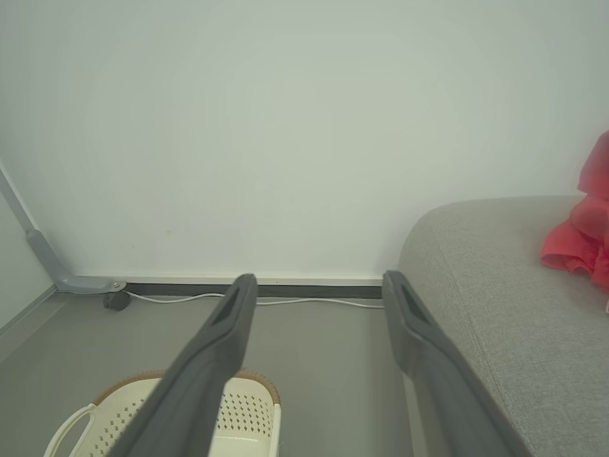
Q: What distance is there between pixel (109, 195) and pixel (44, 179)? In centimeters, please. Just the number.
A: 16.2
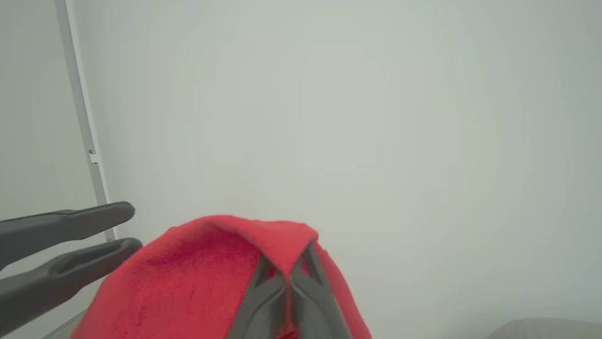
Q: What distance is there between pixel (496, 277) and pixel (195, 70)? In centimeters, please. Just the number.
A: 72.0
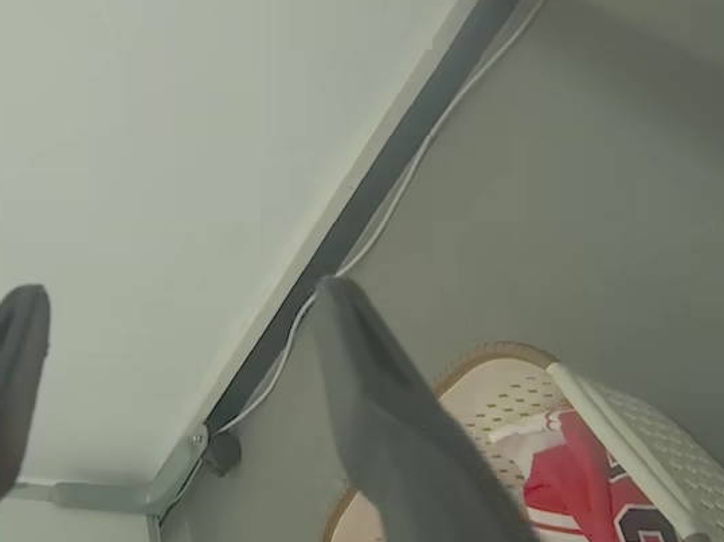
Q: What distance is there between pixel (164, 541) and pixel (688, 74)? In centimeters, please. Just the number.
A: 92.1
